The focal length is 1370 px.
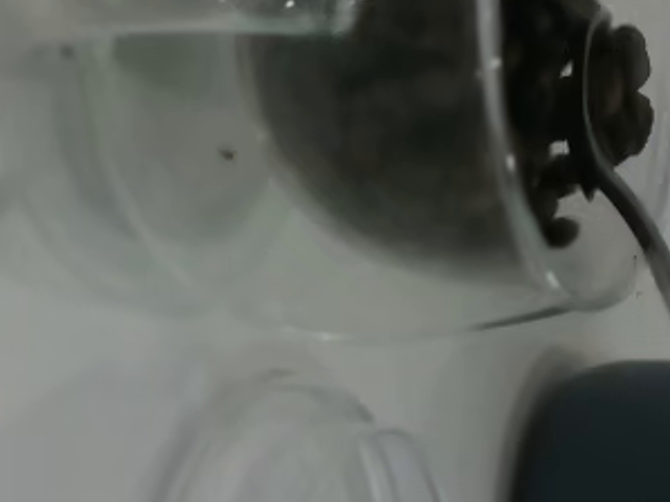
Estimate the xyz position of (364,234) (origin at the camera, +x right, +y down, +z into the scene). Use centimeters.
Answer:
(0.4, -0.3, 20.8)

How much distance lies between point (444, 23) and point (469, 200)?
0.025 m

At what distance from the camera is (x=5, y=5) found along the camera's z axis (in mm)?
209

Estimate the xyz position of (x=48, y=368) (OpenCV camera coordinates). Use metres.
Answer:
(-0.046, 0.019, 0.219)

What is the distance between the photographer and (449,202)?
0.191m

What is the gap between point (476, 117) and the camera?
177 mm

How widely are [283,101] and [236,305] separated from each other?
0.238 ft

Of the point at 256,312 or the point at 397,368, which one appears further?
the point at 397,368

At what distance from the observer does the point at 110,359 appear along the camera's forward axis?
9.13 inches

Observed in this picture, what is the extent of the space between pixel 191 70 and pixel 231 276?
4.1 centimetres

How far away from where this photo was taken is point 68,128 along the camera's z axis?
222mm

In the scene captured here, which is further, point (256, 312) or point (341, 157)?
point (256, 312)

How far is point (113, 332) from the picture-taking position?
0.762ft

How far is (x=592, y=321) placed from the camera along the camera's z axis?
17.33 inches

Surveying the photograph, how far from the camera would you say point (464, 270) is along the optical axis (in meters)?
0.203

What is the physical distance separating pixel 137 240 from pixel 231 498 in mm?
58

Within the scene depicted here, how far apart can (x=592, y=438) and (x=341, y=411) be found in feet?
0.329

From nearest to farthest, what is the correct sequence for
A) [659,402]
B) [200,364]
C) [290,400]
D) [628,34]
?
[628,34], [200,364], [290,400], [659,402]

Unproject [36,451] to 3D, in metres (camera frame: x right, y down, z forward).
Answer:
(-0.047, 0.032, 0.217)

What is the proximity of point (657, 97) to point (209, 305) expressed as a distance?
89mm

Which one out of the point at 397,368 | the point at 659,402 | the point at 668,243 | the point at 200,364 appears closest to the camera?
the point at 200,364

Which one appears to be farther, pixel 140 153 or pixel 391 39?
pixel 140 153

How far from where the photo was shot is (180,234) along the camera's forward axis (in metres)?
0.248
